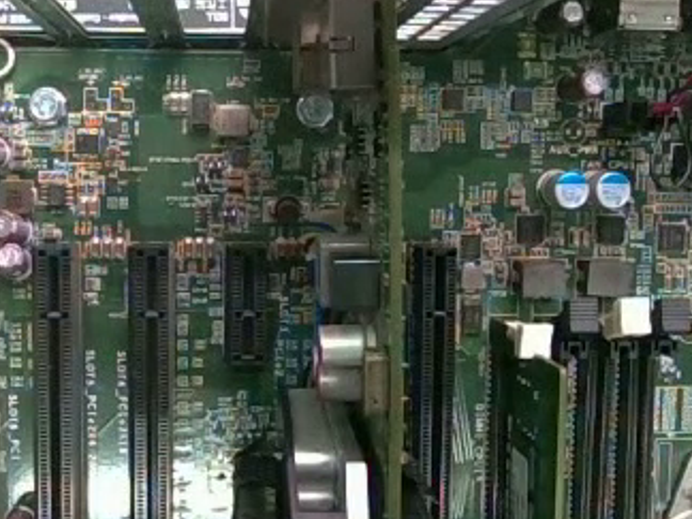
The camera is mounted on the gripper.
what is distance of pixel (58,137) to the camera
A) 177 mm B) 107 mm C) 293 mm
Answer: A
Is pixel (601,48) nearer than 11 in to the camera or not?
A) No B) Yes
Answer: B
